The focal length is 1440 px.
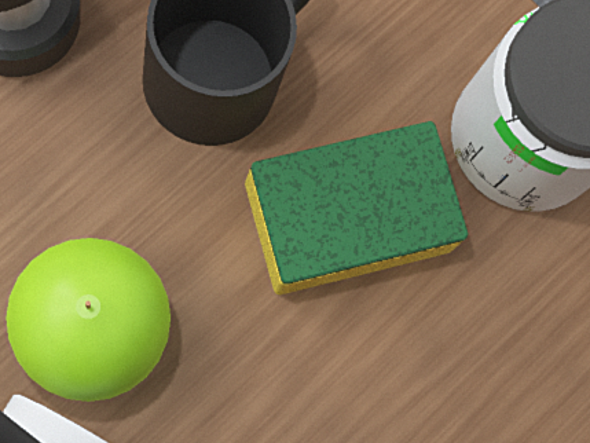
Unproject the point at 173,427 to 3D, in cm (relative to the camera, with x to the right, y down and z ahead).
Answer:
(-6.3, 10.7, 74.7)

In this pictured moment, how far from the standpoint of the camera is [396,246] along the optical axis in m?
0.745

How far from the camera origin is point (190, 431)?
29.42 inches

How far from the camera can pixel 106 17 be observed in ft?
2.600

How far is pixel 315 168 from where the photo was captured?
74.9 cm

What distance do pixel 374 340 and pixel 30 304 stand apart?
19.0 cm

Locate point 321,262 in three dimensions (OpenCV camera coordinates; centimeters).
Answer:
(1.3, 2.1, 73.8)

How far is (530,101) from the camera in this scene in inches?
27.13

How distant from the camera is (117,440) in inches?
29.19

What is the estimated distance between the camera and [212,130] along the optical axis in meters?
0.754

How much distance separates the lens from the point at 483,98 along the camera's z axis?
28.73 inches
